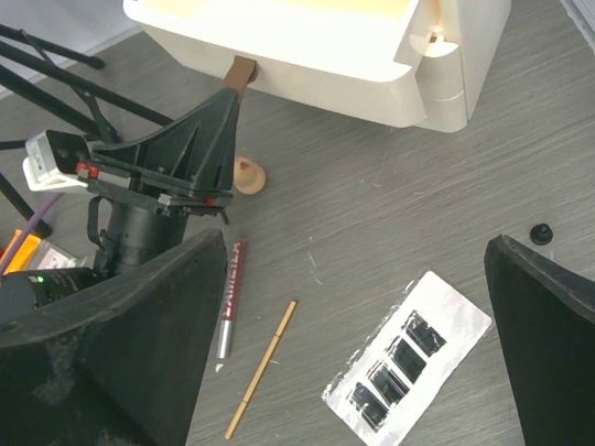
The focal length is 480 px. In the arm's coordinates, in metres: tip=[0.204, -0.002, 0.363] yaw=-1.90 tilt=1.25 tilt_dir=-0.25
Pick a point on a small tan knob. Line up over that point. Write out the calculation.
Small tan knob: pixel (247, 170)
Where the gripper would land: (450, 330)
Error right in the picture ≈ -0.210 m
Error up in the picture ≈ 0.176 m
Picture right, in the arm's axes = (cos(yaw), sin(yaw)) = (cos(-1.90), sin(-1.90)) = (-0.323, -0.946)
Picture up, in the arm's axes = (-sin(yaw), cos(yaw)) = (0.946, -0.323)
Move = error right · picture right + error up · picture up = -0.210 · (-0.323, -0.946) + 0.176 · (0.946, -0.323) = (0.234, 0.142) m
Goal = tip + move = (0.204, -0.002) + (0.234, 0.142) = (0.438, 0.140) m
Distance to move = √(0.234² + 0.142²) = 0.274 m
Already lined up (within 0.02 m)? 0.274 ≥ 0.02, so no
